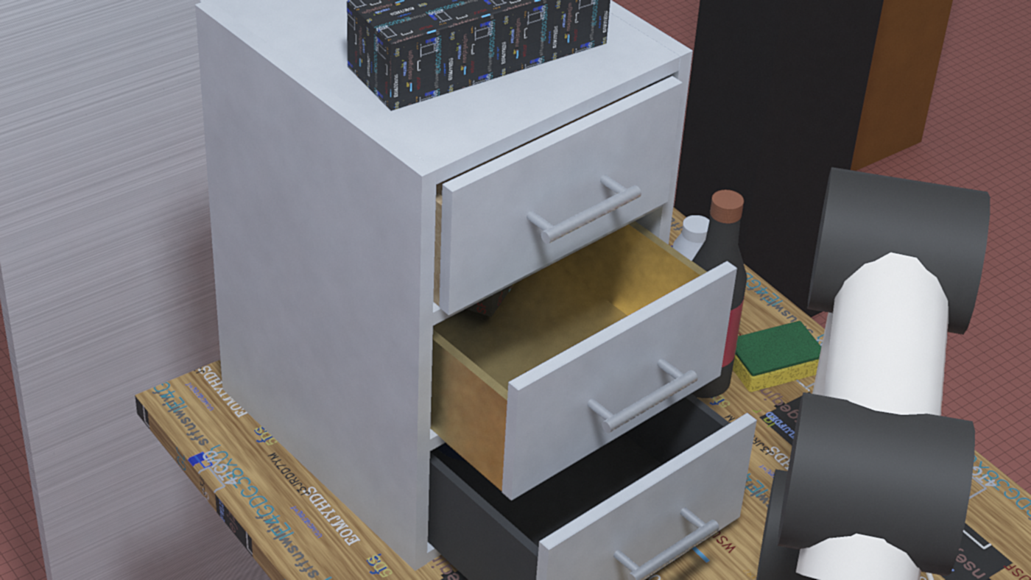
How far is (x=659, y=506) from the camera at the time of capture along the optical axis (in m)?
1.674

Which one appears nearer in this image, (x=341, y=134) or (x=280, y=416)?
(x=341, y=134)

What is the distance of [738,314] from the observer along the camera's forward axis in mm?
1884

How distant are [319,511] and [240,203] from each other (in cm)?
30.4

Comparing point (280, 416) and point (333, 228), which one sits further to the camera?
point (280, 416)

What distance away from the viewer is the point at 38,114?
2030 mm

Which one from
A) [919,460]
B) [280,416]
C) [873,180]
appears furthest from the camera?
[280,416]

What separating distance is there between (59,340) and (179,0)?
1.447ft

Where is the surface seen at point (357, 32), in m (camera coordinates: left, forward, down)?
(0.126, 1.528, -0.207)

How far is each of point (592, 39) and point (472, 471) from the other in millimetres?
455

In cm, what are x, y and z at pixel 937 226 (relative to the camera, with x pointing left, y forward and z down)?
(-30.5, 137.7, -4.6)

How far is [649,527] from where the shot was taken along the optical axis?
1682 mm

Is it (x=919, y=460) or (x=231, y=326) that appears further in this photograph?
(x=231, y=326)

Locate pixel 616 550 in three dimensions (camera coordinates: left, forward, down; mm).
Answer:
(-88, 1662, 227)

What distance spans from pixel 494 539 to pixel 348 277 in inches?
10.26

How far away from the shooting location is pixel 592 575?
1.657m

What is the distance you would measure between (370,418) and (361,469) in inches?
2.98

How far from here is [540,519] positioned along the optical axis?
70.01 inches

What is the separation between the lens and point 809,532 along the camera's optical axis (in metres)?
1.283

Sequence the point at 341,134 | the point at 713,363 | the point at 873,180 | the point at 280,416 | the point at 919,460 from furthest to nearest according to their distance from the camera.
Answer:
1. the point at 280,416
2. the point at 713,363
3. the point at 341,134
4. the point at 873,180
5. the point at 919,460

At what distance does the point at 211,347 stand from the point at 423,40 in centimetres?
97.7

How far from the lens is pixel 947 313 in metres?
1.381

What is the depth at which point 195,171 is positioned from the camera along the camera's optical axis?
2208 millimetres
